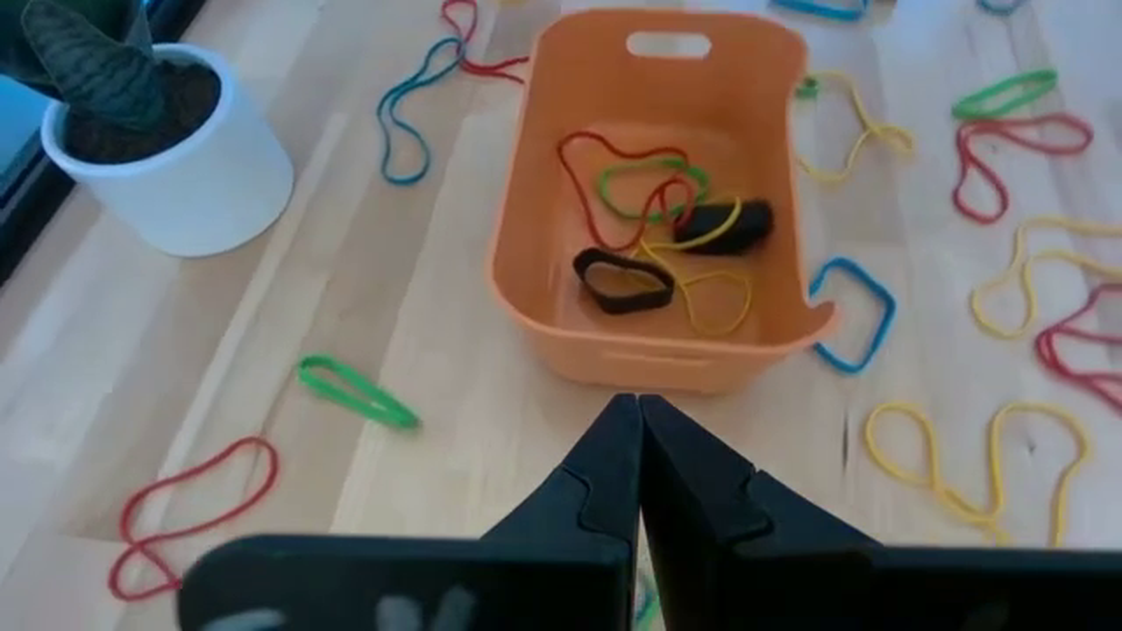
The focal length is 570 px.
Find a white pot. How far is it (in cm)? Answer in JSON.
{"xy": [200, 195], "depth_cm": 30.3}
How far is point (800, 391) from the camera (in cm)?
28.8
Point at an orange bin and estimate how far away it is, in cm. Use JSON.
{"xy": [703, 104], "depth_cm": 34.9}
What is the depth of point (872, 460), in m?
0.27
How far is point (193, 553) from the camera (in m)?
0.26
